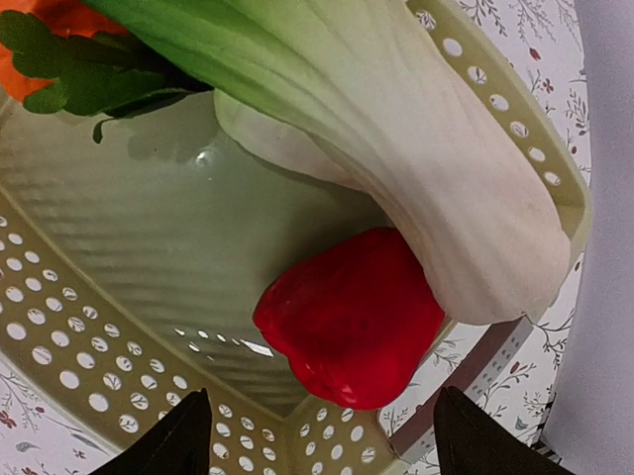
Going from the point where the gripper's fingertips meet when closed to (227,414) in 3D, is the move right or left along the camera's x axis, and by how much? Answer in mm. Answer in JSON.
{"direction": "left", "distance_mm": 50}

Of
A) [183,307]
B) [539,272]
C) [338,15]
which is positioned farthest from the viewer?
[183,307]

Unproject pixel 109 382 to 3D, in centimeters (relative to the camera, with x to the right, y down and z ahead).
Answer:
(-9.0, 6.3, 11.7)

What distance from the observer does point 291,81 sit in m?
0.073

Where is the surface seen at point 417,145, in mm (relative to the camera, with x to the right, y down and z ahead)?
(24, -22, 78)

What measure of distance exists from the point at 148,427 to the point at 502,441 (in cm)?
12.9

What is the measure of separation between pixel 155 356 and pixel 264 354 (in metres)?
0.061

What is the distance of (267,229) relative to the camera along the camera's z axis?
17.3 centimetres

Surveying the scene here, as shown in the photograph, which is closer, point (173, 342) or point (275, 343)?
point (275, 343)

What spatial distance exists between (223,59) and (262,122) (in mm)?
51

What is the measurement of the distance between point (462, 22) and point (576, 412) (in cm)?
38.0

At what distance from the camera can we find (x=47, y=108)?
8.2 cm

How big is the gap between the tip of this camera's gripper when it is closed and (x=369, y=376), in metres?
0.034

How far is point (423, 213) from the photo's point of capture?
86 mm

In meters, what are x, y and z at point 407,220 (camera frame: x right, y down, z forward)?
(0.025, -0.004, 0.094)

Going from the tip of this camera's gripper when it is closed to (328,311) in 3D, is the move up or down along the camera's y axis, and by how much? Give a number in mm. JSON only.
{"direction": "up", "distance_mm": 24}

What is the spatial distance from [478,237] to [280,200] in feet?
0.360

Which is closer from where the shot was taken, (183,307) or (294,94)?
(294,94)

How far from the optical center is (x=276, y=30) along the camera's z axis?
6.5 cm

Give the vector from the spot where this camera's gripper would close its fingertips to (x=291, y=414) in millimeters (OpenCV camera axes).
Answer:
(-18, 59, 98)

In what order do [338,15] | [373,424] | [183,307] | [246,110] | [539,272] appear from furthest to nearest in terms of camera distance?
[183,307], [373,424], [246,110], [539,272], [338,15]

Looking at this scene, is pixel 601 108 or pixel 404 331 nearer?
pixel 404 331

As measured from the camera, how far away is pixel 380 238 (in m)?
0.152

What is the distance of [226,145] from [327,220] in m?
0.065

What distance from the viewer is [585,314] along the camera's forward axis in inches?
9.34

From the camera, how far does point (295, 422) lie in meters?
0.184

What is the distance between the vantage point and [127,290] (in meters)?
0.164
